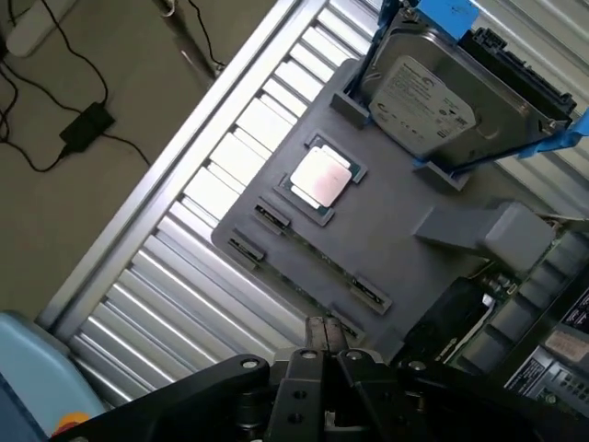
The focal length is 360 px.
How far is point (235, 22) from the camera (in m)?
1.17
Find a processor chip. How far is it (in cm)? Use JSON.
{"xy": [322, 175], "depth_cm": 30.9}
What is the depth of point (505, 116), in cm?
18.7
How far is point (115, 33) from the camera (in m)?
1.18
